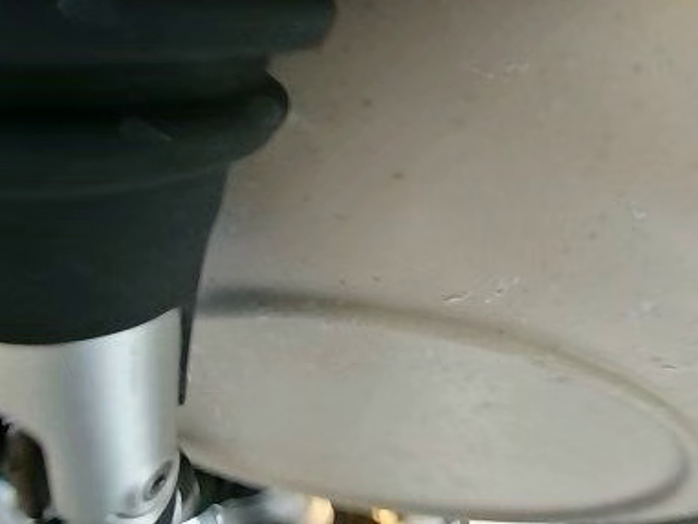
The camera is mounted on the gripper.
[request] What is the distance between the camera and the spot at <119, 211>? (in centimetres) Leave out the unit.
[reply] 6.3
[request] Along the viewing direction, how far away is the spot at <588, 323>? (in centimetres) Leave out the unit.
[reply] 9.0
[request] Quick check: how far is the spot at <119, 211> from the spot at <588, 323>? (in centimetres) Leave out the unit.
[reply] 7.0
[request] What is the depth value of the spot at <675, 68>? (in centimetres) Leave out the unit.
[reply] 7.3
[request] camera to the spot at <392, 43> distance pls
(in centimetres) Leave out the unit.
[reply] 7.7
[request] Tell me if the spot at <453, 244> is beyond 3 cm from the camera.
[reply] Yes
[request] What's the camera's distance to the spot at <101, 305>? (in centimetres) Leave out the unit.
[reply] 7.2
